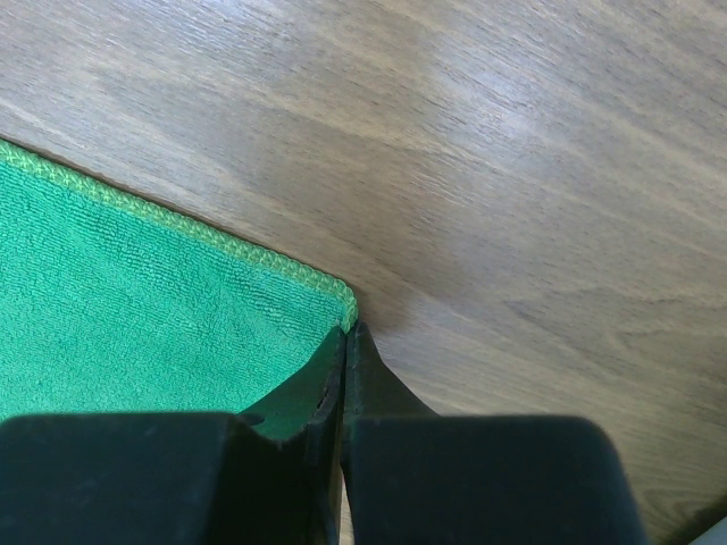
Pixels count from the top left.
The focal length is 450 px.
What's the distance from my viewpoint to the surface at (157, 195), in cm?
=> 13.2 cm
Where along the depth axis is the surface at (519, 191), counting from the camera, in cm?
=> 12.9 cm
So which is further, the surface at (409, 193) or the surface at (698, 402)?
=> The surface at (698, 402)
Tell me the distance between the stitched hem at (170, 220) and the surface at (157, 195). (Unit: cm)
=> 0.8 cm
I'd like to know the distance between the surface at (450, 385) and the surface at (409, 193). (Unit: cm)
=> 7.4 cm
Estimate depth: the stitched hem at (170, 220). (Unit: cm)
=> 13.5 cm
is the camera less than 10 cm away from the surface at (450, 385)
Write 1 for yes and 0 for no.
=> 0
